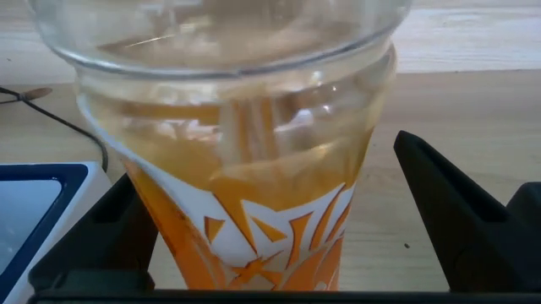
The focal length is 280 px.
greater camera distance (the surface at <365, 217>, the surface at <419, 284>) = The surface at <365, 217>
camera proximity the surface at <386, 142> vs the surface at <411, 30> = The surface at <386, 142>
camera distance the surface at <478, 25> minus the surface at <384, 249> = 17.6 cm
